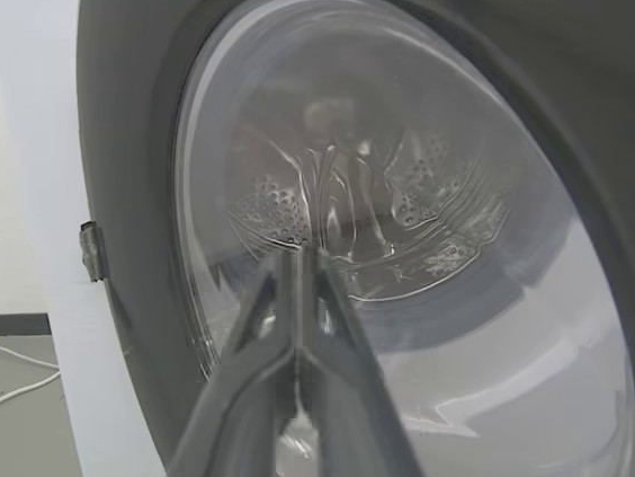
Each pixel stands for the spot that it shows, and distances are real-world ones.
**What's the length of the vector from the spot at 53,404 to the spot at 5,460?**
0.131 m

**What's the distance from my viewpoint to the spot at 5,460?**
0.838 m

**The spot at 35,161 — depth?**
0.434 m

**Give the depth of the spot at 17,363 relative to the camera.**
1.072 m

**If I drew a straight line from the spot at 35,161 to the spot at 123,421, how long would it be?**
0.260 m

**What's the range from the camera to the spot at 26,124?**
0.423 m

**How much distance separates the camera from the spot at 123,421?**
0.534 m

**Find the distance between the spot at 8,473 and the spot at 17,363.**
0.304 m

